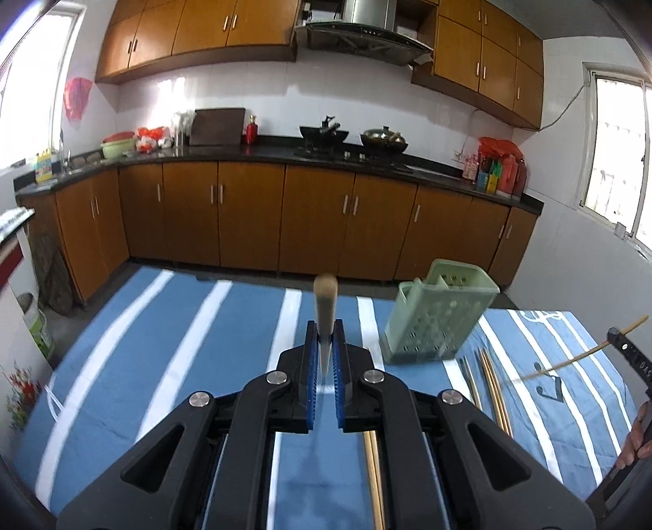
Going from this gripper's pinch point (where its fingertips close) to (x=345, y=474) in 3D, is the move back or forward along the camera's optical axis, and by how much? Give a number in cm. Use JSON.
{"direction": "forward", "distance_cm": 6.2}

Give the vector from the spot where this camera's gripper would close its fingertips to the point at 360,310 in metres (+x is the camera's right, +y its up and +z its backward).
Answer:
(0.064, -0.046, -0.313)

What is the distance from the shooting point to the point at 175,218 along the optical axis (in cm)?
135.1

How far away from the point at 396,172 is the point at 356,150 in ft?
1.42

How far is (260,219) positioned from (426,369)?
4.152 feet

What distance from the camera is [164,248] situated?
1.45m

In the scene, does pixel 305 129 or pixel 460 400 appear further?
pixel 305 129

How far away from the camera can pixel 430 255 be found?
1.59 metres

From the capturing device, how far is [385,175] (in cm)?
132.4

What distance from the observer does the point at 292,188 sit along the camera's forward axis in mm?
1332

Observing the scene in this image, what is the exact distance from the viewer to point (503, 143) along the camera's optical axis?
1.58 metres

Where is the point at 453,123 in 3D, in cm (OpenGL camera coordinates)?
(107.1, 117.5, -165.2)

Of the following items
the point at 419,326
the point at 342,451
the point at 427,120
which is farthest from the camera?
the point at 427,120

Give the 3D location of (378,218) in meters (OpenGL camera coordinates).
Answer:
(0.315, 0.274, -1.447)

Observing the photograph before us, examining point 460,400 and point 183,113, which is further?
point 183,113

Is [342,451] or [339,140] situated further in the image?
[339,140]

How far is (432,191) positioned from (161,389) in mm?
1546

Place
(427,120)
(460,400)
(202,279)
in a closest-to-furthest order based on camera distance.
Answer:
(460,400), (202,279), (427,120)

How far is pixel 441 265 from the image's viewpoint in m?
0.33

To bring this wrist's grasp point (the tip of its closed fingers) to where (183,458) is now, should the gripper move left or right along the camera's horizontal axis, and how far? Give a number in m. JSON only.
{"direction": "left", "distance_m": 0.033}

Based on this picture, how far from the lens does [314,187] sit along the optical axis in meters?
1.34

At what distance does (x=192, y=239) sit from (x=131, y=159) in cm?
71.7

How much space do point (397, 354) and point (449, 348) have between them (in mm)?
90

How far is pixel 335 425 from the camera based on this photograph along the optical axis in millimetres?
247

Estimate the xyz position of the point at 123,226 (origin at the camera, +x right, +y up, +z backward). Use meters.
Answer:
(-1.403, 0.269, -1.321)

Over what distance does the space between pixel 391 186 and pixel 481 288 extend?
1.19m

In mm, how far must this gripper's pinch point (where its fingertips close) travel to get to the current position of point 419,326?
216
